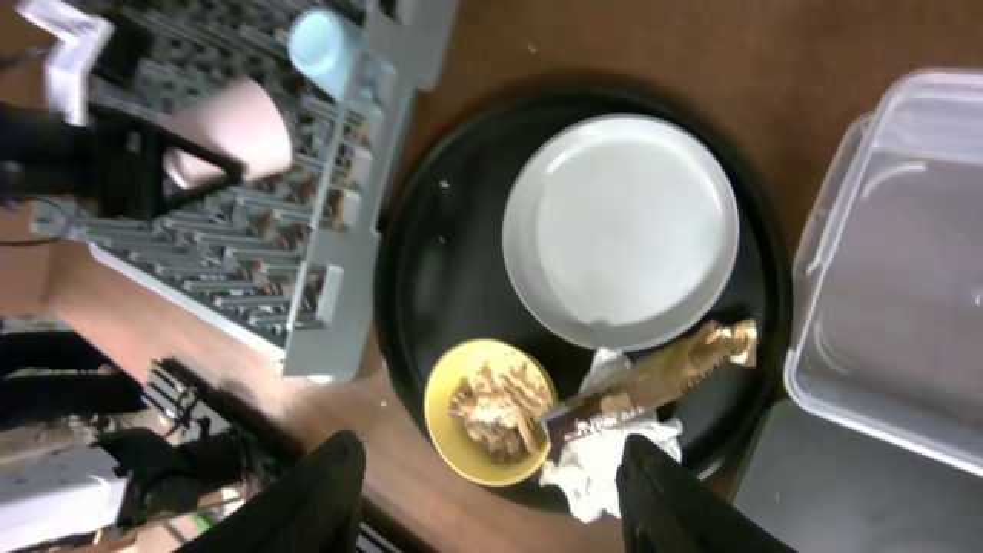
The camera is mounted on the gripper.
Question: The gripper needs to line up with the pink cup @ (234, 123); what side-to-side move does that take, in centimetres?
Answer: left by 20.0 cm

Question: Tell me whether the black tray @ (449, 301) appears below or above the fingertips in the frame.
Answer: above

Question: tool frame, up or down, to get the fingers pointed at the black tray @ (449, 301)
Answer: down

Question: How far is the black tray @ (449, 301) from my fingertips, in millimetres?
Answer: approx. 394 mm

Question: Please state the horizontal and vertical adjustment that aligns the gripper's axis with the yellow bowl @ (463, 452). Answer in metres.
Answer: left by 0.023 m, down by 0.252 m

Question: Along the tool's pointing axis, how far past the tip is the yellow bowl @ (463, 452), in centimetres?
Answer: approx. 26.1 cm

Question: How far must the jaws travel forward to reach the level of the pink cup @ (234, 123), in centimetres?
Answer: approx. 32.8 cm

